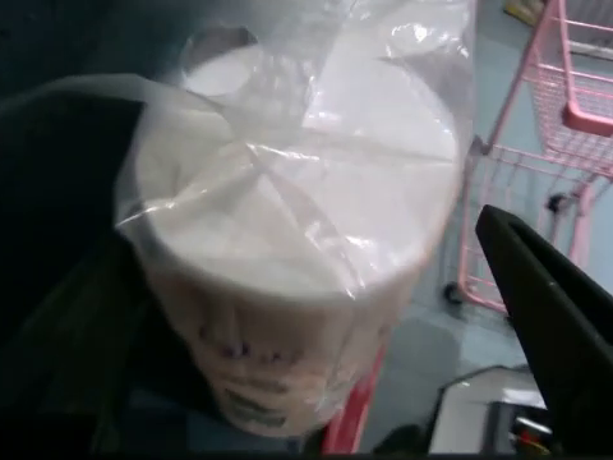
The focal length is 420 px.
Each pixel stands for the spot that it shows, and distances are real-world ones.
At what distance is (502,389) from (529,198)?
1.904 feet

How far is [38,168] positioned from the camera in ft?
1.013

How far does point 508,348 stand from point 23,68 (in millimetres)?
1468

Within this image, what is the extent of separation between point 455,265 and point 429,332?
0.284 metres

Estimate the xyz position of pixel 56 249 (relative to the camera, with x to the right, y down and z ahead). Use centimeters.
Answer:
(-17.6, 1.4, 28.9)

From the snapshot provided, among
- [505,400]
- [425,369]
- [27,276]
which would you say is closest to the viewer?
[27,276]

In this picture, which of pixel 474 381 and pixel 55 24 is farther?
pixel 474 381

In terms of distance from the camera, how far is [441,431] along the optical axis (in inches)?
36.56

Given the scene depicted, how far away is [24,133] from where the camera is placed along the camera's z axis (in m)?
0.312

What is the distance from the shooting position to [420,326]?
53.75 inches

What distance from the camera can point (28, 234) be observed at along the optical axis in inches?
11.42

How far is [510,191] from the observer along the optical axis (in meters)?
1.291

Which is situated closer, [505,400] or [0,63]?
[0,63]

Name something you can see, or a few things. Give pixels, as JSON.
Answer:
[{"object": "pink cart", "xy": [608, 115]}, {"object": "pack", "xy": [289, 243]}]

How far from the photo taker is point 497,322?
1.422 meters

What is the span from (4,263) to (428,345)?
1.258 metres

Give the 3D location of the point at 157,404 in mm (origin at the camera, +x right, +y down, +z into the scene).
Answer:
(-85, 100, 236)

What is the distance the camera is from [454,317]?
1408 mm
